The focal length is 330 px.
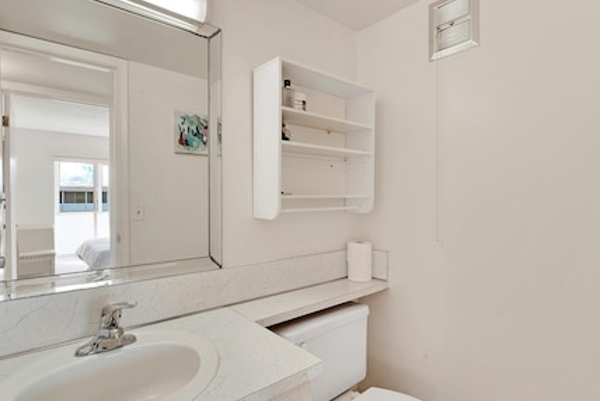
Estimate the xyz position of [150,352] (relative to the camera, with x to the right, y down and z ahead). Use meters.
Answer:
(-0.46, 0.47, 1.08)

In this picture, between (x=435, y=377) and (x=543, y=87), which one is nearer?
(x=543, y=87)

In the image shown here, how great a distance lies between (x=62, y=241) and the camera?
1.11 metres

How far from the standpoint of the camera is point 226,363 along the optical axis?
0.95 meters

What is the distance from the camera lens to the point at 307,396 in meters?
0.99

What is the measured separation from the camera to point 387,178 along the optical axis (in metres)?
1.77

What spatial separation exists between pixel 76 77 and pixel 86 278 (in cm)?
67

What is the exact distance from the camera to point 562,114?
1.17 metres

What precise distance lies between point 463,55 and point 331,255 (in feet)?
3.82

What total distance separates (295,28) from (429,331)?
5.33 feet

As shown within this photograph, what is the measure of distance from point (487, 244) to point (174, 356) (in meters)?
1.26

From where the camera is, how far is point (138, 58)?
48.2 inches

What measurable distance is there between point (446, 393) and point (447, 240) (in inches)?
27.4

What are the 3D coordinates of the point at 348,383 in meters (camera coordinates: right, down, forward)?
(0.23, 0.84, 1.59)

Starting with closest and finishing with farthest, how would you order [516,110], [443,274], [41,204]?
[41,204]
[516,110]
[443,274]

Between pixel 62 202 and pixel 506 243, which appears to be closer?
pixel 62 202

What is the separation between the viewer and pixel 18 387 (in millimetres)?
849

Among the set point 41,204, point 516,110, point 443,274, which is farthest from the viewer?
point 443,274

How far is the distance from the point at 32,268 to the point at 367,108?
1531 mm

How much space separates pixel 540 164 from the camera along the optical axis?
1235 millimetres

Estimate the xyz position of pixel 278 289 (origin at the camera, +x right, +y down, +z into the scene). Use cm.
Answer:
(-10, 41, 159)

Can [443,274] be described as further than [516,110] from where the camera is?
Yes

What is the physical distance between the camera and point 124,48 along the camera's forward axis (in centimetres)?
119
